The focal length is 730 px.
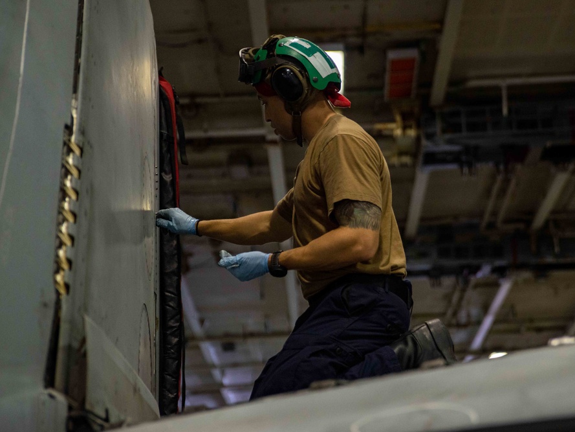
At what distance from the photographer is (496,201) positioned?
10.1 metres

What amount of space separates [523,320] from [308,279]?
11.2 meters

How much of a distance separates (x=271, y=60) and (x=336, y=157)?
589mm

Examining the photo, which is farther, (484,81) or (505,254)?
(505,254)

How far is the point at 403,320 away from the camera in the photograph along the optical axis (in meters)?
2.52

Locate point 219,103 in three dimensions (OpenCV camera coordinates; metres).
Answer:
(-0.79, -1.31, 8.42)

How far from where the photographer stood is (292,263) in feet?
8.19

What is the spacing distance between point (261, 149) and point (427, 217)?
2836 mm

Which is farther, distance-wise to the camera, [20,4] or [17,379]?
[20,4]

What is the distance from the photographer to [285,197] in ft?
10.7

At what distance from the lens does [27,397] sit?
4.86ft

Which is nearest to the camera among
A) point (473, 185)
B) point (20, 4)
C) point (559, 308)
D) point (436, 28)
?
point (20, 4)

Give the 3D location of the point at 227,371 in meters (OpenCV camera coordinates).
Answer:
(-1.17, 3.05, 14.28)

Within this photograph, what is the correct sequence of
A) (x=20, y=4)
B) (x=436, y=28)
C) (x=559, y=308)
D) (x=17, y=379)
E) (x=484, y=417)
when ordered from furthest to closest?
1. (x=559, y=308)
2. (x=436, y=28)
3. (x=20, y=4)
4. (x=17, y=379)
5. (x=484, y=417)

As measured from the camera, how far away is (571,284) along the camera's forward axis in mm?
11816

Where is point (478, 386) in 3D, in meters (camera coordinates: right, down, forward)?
(0.33, 0.30, 1.27)

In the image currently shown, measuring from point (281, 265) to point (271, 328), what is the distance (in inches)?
404

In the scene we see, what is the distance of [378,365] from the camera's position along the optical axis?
2.33 m

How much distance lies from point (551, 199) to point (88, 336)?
29.2ft

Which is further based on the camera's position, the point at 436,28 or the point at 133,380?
the point at 436,28

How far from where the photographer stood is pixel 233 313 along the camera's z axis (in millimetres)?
12181

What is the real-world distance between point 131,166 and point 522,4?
5.82 metres

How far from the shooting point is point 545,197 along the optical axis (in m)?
9.68
